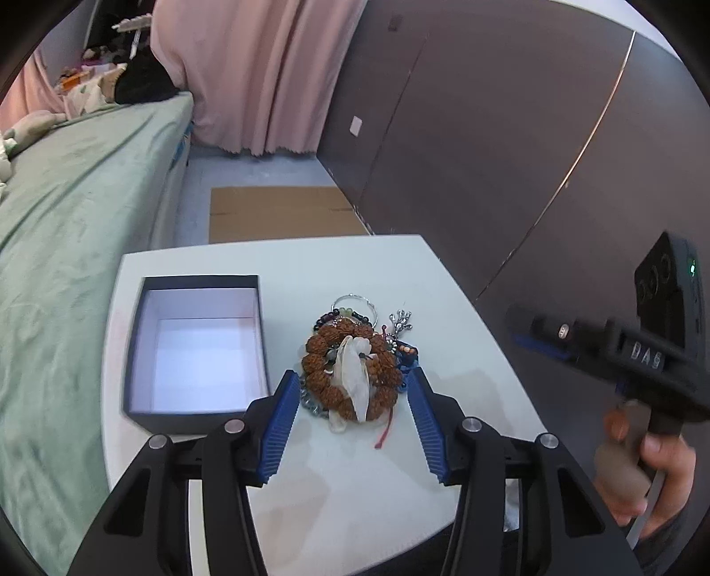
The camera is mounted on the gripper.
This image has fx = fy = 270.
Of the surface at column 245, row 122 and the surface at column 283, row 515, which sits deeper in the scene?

the surface at column 245, row 122

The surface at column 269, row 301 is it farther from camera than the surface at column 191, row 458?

yep

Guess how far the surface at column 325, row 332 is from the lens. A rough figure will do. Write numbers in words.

two hundred forty-eight millimetres

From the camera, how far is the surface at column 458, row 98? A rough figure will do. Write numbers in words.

six hundred thirty-seven millimetres

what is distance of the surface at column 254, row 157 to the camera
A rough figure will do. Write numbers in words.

one thousand four hundred forty-two millimetres

